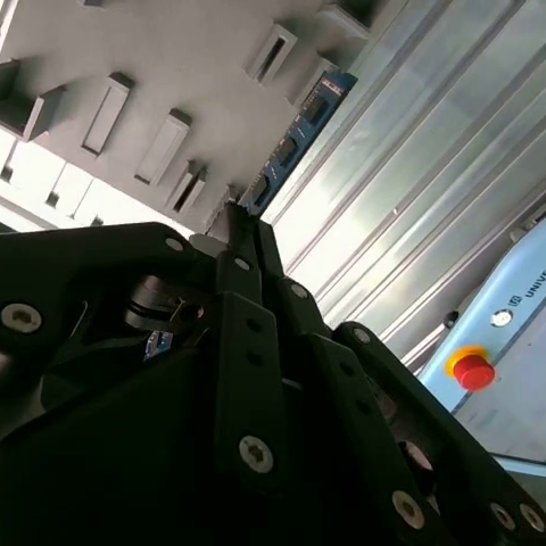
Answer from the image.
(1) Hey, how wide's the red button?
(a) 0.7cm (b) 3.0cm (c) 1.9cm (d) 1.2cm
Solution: b
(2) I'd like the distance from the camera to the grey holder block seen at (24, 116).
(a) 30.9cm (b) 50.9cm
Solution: a
